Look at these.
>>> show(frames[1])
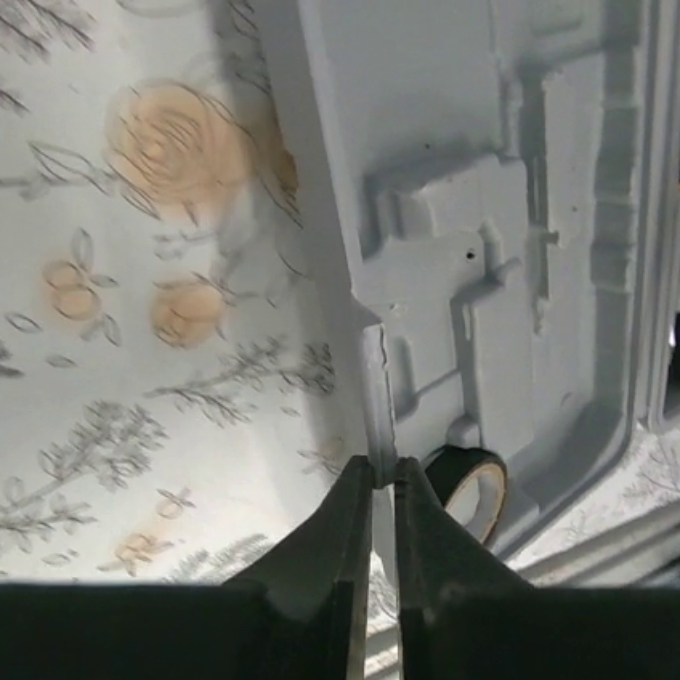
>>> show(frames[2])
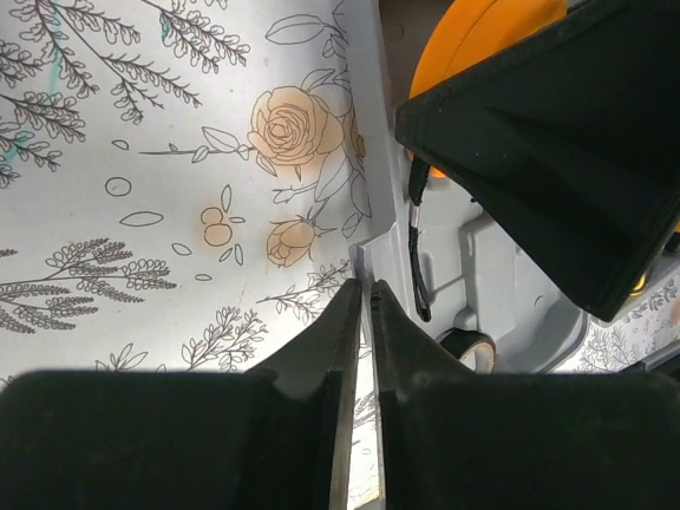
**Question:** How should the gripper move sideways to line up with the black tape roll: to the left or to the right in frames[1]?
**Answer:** right

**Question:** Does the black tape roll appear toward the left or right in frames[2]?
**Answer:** right

